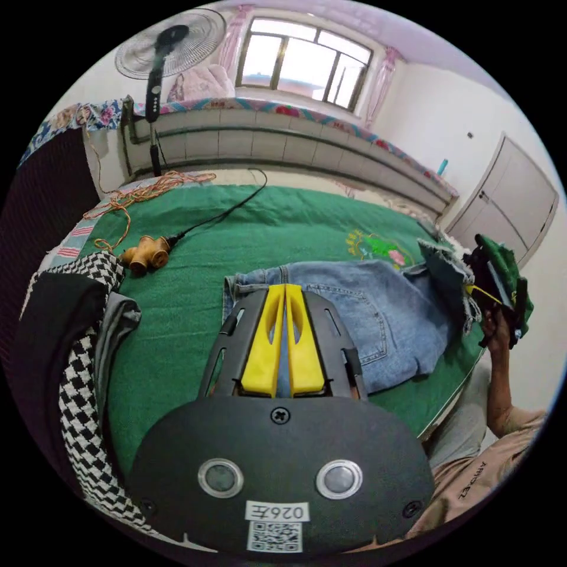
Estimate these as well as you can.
Let me check the distance from point (388,360) to point (411,297).
a: 7.6 in
b: 5.2 in
c: 11.2 in
d: 3.5 in
a

Let me check the distance from point (344,166) to point (316,367).
a: 60.0 in
b: 96.1 in
a

Let me check the distance from point (139,312) to point (234,184).
a: 82.0 in
b: 39.8 in
c: 9.4 in
d: 19.3 in
d

depth from camera for point (388,360)
a: 5.1 in
b: 9.7 in
b

How far away from the viewer does point (409,192) sit?
a: 495.4 in
b: 111.3 in
c: 234.8 in
d: 52.8 in
d

So how far away from us is point (139,312) in this picture?
a: 2.8 in
b: 5.0 in
c: 8.8 in
d: 1.6 in
c

